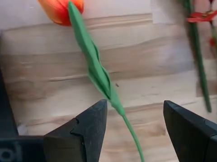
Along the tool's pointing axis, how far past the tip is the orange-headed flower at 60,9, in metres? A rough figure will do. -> ~0.03 m
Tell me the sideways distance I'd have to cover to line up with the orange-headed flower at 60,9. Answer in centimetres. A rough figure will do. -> 6 cm to the left
